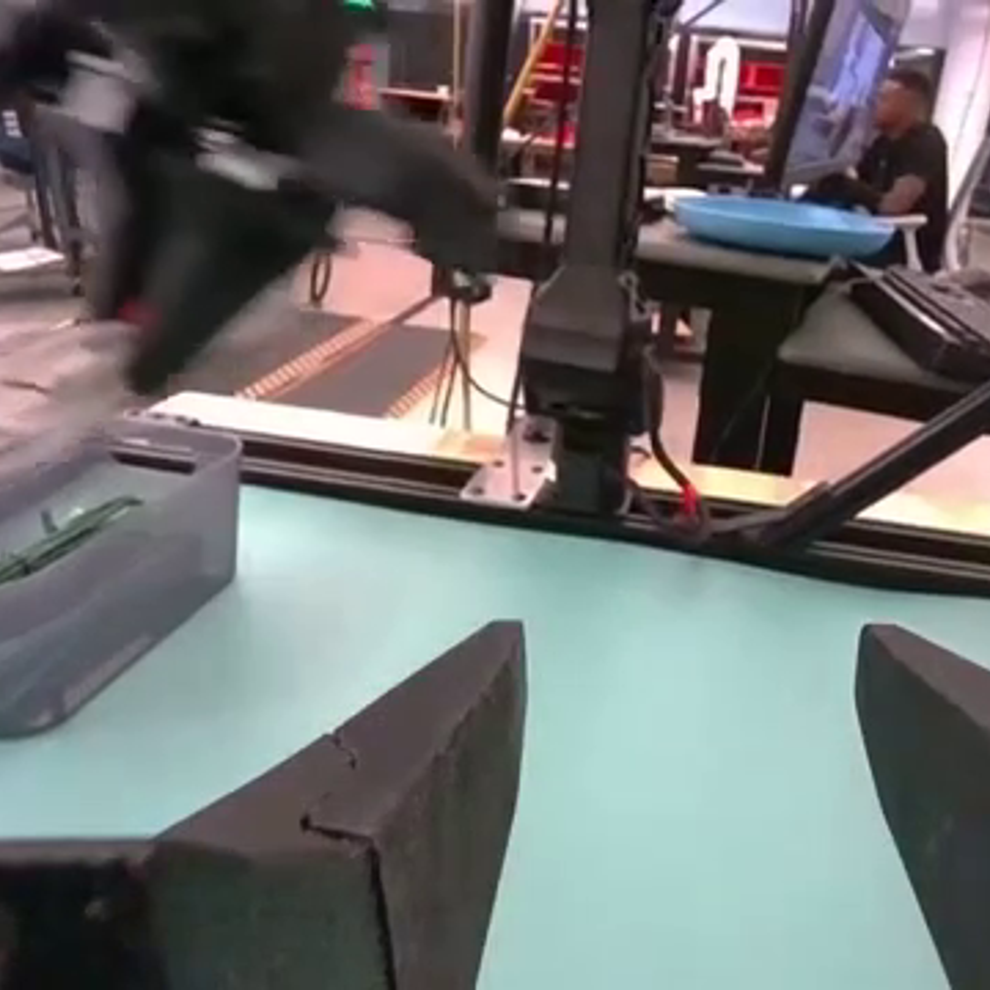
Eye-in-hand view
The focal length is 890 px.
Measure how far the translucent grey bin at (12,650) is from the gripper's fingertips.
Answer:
423 millimeters.
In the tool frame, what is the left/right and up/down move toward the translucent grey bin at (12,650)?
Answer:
Left: 293 millimeters and down: 149 millimeters.
